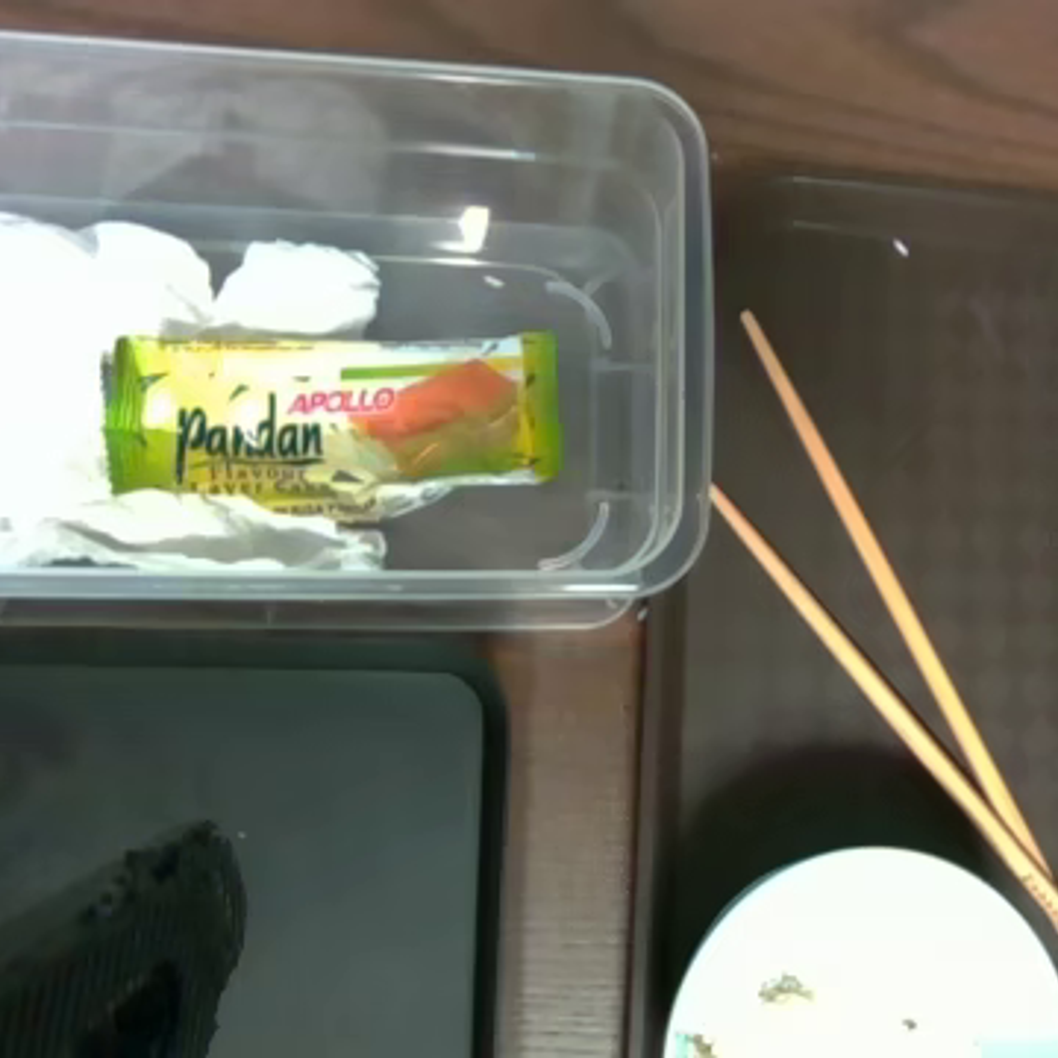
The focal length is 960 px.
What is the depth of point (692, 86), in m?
0.360
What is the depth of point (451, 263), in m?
0.328
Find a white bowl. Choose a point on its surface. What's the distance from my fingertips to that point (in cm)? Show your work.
Where the fingertips would meet: pixel (648, 868), depth: about 9.5 cm
White bowl: pixel (871, 956), depth: about 30.3 cm
Ahead = object depth - fingertip depth = 30.3 - 9.5 = 20.8 cm
Right of the fingertips: about 6.9 cm
Down from the fingertips: about 10.2 cm
Distance = sqrt(ahead^2 + right^2 + down^2) = sqrt(20.8^2 + 6.9^2 + 10.2^2) = 24.2 cm
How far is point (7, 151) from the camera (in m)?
0.284
